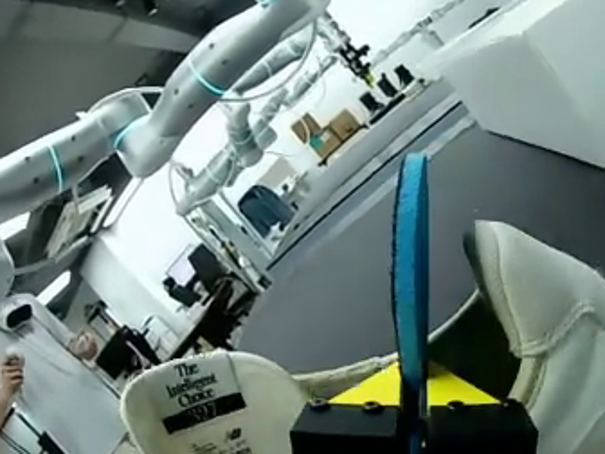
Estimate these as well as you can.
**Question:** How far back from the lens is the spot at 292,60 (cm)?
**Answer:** 150.3 cm

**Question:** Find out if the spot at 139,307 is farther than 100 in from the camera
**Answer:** Yes

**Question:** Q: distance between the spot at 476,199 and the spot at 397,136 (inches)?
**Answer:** 38.2 in

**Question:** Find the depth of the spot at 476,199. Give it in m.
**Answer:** 0.409 m

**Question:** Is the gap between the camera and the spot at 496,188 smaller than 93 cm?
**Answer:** Yes

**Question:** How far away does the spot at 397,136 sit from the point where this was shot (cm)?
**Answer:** 132.2 cm

